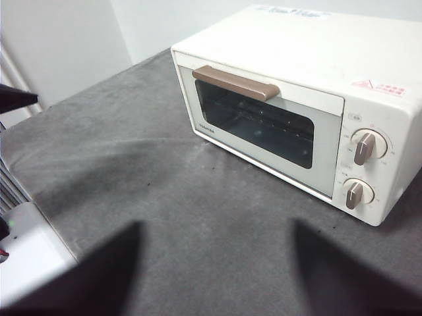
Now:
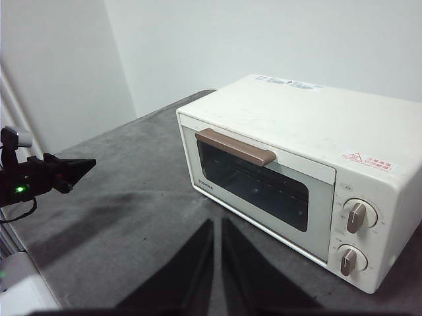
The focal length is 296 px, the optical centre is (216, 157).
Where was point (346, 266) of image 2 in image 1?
[352, 200]
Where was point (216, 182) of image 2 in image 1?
[217, 124]
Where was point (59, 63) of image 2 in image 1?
[45, 10]
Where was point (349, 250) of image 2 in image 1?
[356, 183]
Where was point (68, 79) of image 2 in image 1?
[58, 27]
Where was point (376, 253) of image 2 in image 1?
[383, 185]
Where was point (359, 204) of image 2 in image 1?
[367, 134]
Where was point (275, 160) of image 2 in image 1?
[279, 95]
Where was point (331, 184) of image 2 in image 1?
[338, 115]
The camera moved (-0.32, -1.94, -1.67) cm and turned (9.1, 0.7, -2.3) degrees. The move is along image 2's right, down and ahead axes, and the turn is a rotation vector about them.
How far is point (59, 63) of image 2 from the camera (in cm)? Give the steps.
In image 1: (45, 10)
Lens distortion: small
Corrected for the turn = (45, 10) rotated by (-9.1, -0.7, 2.3) degrees = (56, 58)
Shift in y = 58 − 63 = -5 px, too small to triangulate
Estimated depth ≈ 133.4 cm
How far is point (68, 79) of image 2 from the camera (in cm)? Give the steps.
In image 1: (58, 27)
Lens distortion: small
Corrected for the turn = (58, 27) rotated by (-9.1, -0.7, 2.3) degrees = (66, 73)
Shift in y = 73 − 79 = -6 px, too small to triangulate
Estimated depth ≈ 138.5 cm
